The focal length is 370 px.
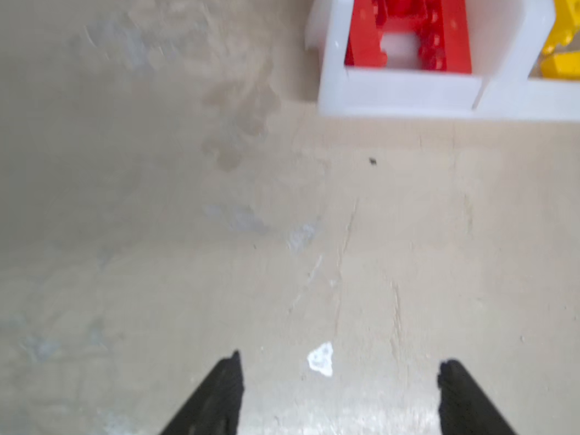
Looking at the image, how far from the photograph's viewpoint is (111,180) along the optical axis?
0.722ft

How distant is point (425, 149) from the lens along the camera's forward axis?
246mm

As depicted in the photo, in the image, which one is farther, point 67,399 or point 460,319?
point 460,319

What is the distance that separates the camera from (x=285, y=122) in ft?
0.77

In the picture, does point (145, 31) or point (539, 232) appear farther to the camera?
point (539, 232)

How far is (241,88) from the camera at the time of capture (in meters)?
0.23

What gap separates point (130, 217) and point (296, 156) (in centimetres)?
9.8

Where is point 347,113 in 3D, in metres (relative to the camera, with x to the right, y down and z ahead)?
(0.039, -0.065, 0.235)

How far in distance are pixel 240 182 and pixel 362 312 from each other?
10.6 centimetres

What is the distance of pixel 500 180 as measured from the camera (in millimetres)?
252

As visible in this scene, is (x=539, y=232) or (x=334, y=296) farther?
(x=539, y=232)

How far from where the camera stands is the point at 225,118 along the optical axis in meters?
0.23

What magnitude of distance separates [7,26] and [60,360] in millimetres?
169

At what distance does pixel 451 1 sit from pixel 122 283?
254 mm

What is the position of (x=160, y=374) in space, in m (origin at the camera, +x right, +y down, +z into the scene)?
(-0.065, 0.075, 0.218)

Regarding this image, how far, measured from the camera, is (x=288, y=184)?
0.763 ft

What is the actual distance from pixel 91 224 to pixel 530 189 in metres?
0.29

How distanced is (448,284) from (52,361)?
22.5 centimetres

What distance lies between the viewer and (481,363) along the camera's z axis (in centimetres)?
24.1

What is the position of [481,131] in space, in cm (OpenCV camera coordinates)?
(14.3, -6.0, 25.3)

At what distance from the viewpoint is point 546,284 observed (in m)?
0.25
